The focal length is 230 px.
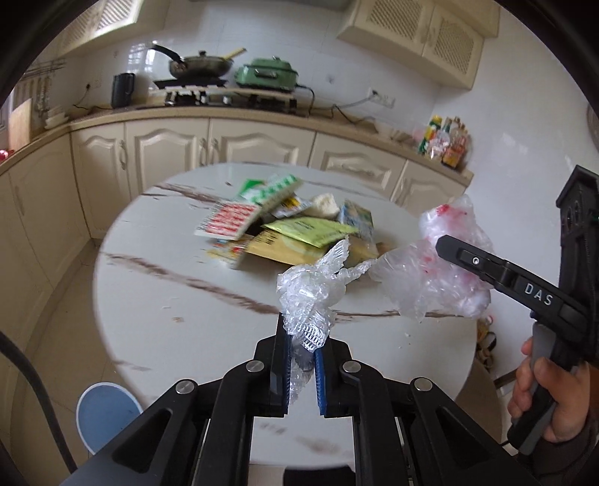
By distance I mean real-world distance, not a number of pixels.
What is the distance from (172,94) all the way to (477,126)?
4.580 feet

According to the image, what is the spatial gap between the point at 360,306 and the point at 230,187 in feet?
1.051

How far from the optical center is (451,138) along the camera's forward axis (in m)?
0.821

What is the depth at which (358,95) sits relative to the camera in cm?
103.8

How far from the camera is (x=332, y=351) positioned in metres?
0.081

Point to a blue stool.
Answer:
(107, 411)

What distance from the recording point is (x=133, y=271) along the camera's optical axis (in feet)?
0.729

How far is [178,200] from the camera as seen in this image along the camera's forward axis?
0.350 metres

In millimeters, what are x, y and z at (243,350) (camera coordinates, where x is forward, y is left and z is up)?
(197, 51, -79)

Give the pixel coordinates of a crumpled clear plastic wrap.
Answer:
(313, 290)

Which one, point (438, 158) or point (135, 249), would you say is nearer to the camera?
point (135, 249)

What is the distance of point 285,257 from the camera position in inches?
9.72

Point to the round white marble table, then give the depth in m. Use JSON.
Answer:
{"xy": [157, 310], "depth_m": 0.200}

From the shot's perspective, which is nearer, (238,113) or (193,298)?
(193,298)

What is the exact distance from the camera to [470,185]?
87.4 centimetres

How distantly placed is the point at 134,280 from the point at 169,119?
709mm

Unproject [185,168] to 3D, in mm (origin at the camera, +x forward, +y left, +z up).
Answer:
(752, 428, 346)

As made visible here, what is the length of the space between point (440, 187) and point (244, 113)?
851 millimetres

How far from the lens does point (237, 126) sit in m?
0.678

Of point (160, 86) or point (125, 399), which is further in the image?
point (160, 86)
